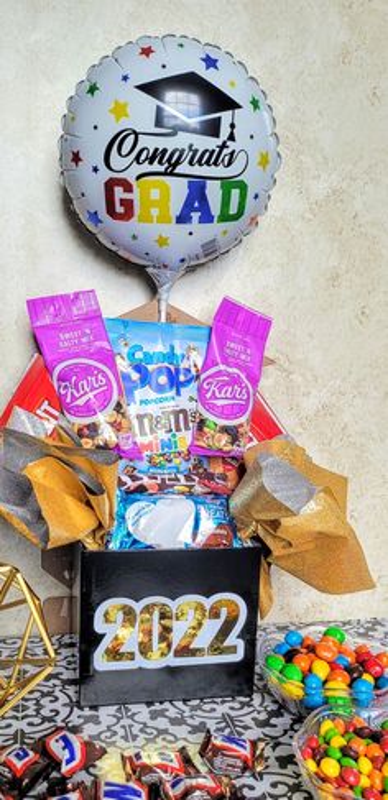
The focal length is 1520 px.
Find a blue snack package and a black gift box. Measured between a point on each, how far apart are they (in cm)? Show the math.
Blue snack package: pixel (160, 380), depth: about 149.5 cm
Black gift box: pixel (165, 623), depth: about 142.7 cm
Offset in the image plane: about 22.9 cm
Depth offset = 149.5 - 142.7 = 6.8 cm
Total distance = sqrt(offset in the image plane^2 + depth offset^2) = sqrt(22.9^2 + 6.8^2) = 23.9 cm
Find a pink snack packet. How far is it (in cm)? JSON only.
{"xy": [83, 368], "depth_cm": 146.2}
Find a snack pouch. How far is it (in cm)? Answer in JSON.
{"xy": [229, 380], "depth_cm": 149.6}
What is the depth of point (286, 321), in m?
1.617
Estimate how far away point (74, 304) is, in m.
1.482
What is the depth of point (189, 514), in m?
1.426
